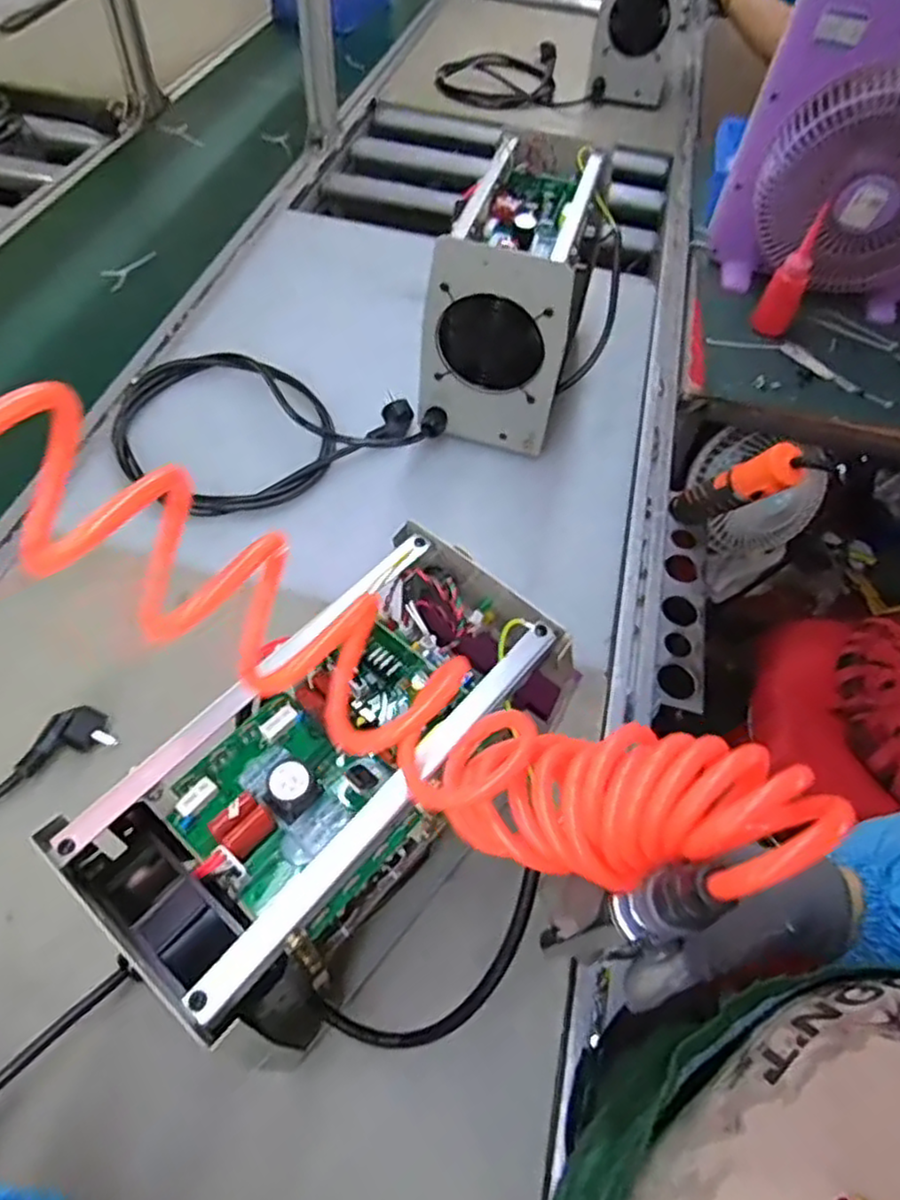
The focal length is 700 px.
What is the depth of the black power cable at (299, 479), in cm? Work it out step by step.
Endpoints: (151, 369), (418, 443)
Physical span ≈ 32.8 cm
Span in the image = √((418 - 151)² + (443 - 369)²) = 277 px
Depth = focal length · physical span / span in the image = 700 · 32.8 / 277 = 82.9 cm
